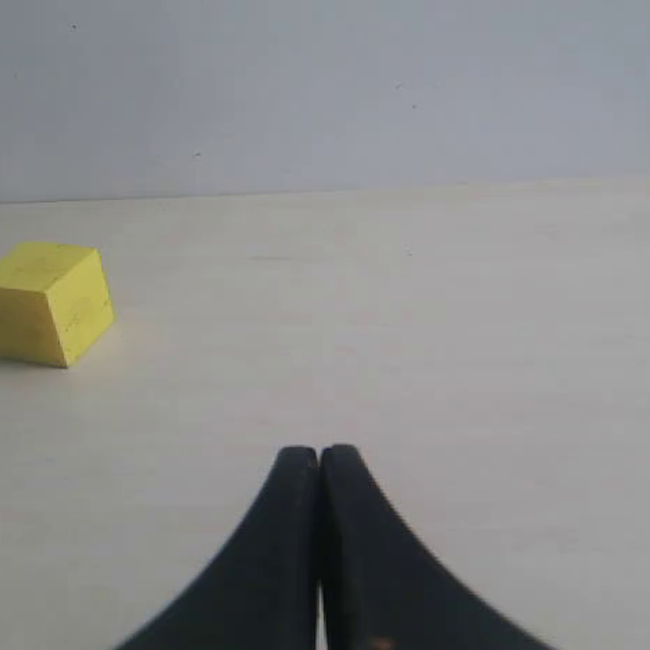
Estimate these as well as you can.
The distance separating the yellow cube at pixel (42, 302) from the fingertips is 14.3 in.
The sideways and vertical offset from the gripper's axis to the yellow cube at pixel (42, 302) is 6.6 in left and 3.0 in down.
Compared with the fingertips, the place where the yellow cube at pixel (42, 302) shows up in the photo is higher.
